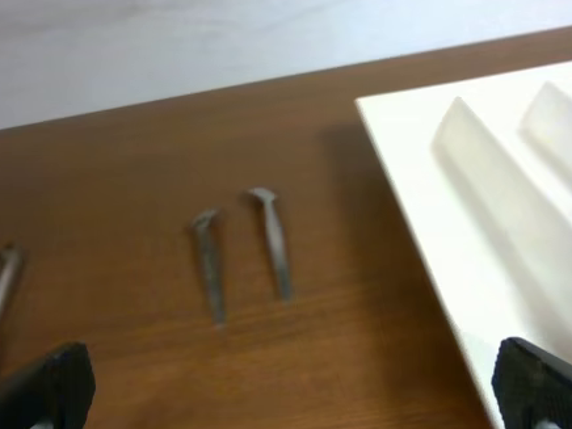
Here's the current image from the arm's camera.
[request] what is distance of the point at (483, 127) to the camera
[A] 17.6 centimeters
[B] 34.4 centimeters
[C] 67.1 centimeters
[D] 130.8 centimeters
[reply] [B]
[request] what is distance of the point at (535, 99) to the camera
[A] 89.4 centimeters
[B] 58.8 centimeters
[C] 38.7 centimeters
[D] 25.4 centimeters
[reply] [C]
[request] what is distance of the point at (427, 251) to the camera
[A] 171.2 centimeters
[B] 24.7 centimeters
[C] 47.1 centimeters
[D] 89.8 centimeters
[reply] [B]
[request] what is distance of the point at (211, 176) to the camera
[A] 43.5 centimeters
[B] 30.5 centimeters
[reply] [A]
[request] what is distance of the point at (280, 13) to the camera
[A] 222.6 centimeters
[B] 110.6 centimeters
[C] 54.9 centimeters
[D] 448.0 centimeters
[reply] [C]
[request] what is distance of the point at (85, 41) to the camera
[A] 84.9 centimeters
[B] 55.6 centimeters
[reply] [B]
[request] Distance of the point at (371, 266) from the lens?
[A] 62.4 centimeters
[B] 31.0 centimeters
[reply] [B]
